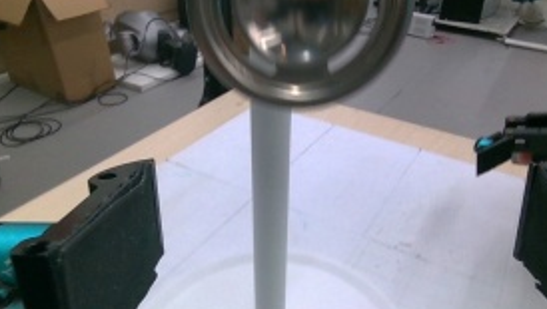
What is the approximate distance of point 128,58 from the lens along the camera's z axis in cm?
244.6

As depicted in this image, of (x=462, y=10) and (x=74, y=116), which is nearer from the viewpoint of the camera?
(x=74, y=116)

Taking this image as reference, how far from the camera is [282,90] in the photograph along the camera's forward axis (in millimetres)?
158

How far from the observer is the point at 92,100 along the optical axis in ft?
7.052

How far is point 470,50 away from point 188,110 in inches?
81.41

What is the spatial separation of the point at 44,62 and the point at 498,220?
6.940 ft

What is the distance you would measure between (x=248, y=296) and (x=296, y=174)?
0.635ft

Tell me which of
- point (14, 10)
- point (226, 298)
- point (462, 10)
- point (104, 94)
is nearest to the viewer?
point (226, 298)

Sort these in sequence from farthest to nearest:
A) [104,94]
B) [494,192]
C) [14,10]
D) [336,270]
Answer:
[104,94] → [14,10] → [494,192] → [336,270]

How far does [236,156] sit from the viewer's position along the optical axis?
0.540 metres

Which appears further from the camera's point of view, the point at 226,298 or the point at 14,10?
the point at 14,10

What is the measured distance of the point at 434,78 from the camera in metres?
2.498

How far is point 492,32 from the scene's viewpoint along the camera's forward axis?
3.230 metres

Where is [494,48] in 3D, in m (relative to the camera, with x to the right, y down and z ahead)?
(1.576, -0.756, 3.019)

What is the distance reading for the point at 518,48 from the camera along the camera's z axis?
9.941 feet

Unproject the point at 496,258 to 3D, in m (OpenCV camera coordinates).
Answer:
(0.206, 0.096, 0.388)

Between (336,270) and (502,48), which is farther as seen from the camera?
(502,48)

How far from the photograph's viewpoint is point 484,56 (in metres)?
2.870

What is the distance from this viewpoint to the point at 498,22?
336.7 centimetres

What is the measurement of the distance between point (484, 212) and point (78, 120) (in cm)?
188.4

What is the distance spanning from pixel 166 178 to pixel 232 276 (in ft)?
0.593

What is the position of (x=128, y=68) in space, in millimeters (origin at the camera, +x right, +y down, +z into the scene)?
(-790, -470, 2423)

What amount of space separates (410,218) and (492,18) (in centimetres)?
363.2
